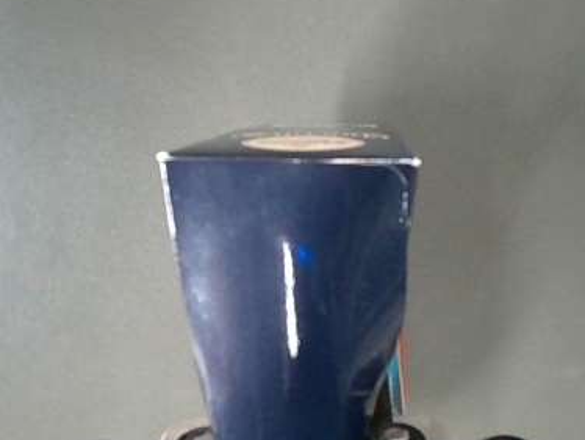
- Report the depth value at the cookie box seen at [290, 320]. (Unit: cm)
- Approximately 10 cm.
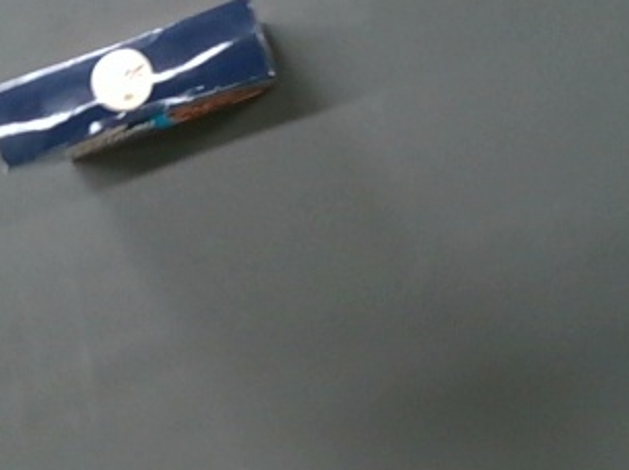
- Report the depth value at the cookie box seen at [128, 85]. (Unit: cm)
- Approximately 41 cm.
